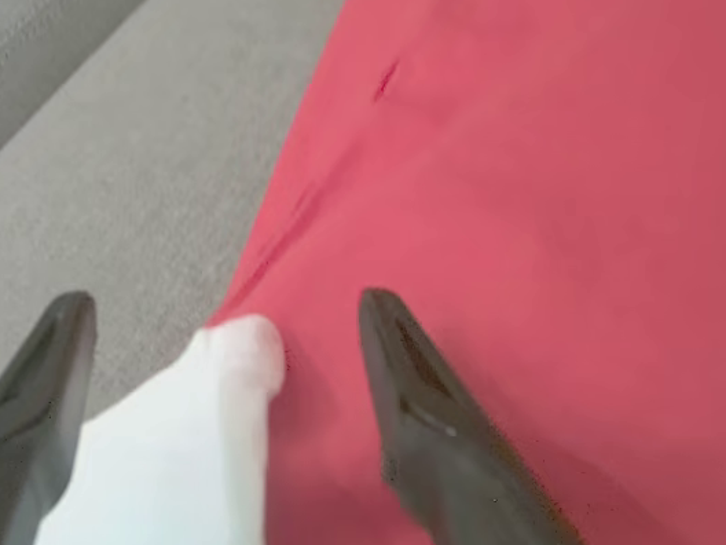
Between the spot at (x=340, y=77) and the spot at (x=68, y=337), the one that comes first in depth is the spot at (x=68, y=337).
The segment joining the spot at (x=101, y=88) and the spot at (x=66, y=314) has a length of 21 centimetres.
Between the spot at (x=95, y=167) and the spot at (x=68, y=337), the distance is 16 centimetres.
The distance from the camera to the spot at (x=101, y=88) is 27 centimetres.
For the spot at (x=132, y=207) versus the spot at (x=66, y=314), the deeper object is the spot at (x=132, y=207).
